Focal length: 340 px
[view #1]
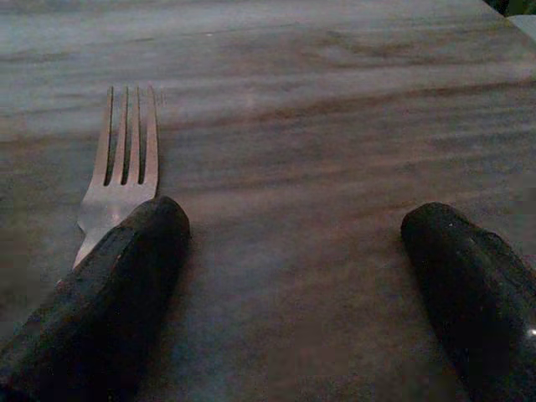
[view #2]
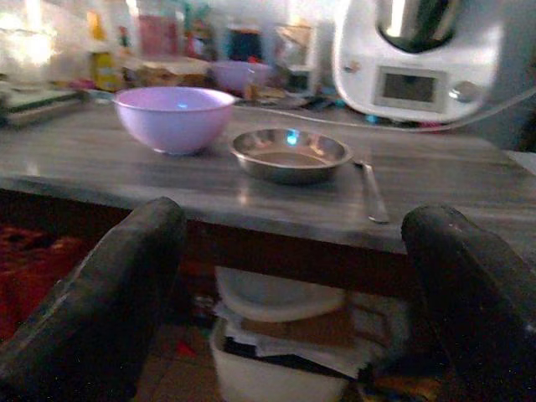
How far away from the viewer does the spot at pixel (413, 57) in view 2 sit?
Its depth is about 23.7 inches.
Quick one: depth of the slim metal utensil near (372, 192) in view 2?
The camera is 13.7 inches from the slim metal utensil near (372, 192) in view 2.
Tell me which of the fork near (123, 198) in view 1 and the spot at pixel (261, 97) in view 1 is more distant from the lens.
The spot at pixel (261, 97) in view 1, it's more distant.
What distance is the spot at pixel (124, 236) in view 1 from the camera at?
About 2.9 inches from the camera.
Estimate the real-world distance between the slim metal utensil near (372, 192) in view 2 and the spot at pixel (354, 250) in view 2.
roughly 3.7 inches
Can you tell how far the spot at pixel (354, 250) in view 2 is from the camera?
Approximately 10.9 inches.
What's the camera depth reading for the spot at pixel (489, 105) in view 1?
It's roughly 6.0 inches from the lens.
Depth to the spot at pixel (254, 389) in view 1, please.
Estimated at 3.0 inches.
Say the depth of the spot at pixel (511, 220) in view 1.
The camera is 4.4 inches from the spot at pixel (511, 220) in view 1.
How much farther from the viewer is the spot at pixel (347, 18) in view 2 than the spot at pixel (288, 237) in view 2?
That's about 13.9 inches.
